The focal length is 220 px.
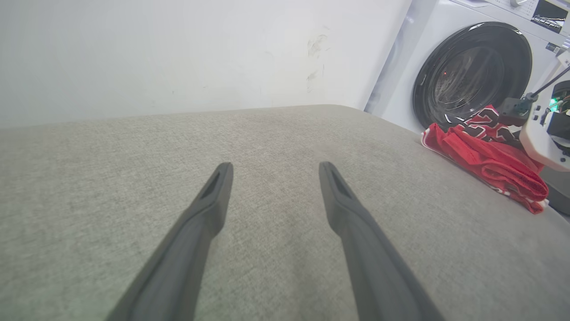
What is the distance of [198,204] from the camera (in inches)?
3.08

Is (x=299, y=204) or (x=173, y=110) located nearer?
(x=299, y=204)

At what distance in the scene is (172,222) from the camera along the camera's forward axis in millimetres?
126

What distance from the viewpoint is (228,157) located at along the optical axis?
0.663 ft

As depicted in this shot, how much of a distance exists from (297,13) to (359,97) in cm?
60.4

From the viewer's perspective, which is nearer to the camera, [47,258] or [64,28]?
[47,258]

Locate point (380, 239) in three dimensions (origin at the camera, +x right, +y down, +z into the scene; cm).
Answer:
(2.8, 2.6, 6.5)

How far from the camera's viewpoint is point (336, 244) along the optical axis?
14.2cm

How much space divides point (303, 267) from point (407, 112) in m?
1.161

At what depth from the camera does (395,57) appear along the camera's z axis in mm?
1038

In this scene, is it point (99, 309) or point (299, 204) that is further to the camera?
point (299, 204)

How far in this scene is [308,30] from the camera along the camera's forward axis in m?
0.616

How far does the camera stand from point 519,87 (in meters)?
0.881

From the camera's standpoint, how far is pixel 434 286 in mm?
133

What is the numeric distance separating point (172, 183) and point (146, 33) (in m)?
0.345

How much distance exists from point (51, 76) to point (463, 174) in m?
0.628

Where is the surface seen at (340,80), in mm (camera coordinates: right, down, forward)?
(213, -277, 857)
